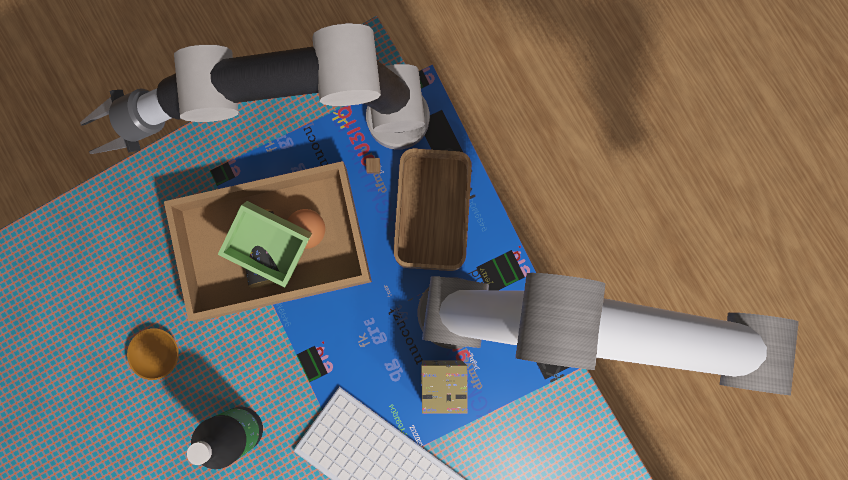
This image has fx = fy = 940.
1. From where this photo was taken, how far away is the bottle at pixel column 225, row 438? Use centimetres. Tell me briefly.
Somewhere near 136 centimeters.
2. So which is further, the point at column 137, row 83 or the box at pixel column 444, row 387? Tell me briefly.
The farther one is the point at column 137, row 83.
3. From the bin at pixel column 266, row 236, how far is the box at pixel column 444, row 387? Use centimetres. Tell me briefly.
Roughly 39 centimeters in a straight line.
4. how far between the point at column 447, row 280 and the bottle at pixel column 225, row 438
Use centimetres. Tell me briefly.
Best guess: 40 centimeters.
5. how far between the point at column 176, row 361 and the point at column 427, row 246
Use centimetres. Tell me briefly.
I'd say 46 centimeters.
